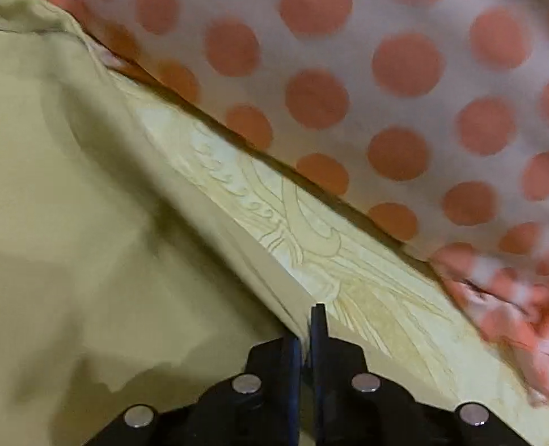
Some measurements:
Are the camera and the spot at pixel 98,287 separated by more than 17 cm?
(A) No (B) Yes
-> A
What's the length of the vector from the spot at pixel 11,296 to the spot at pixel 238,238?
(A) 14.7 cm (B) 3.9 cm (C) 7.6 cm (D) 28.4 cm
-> C
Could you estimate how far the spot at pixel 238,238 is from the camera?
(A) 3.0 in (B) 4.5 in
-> B
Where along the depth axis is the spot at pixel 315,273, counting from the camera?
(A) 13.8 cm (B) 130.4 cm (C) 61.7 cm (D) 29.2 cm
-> A
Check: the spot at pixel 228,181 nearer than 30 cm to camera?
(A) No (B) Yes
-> B
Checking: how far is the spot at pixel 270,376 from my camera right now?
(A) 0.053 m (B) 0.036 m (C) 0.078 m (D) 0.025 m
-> C
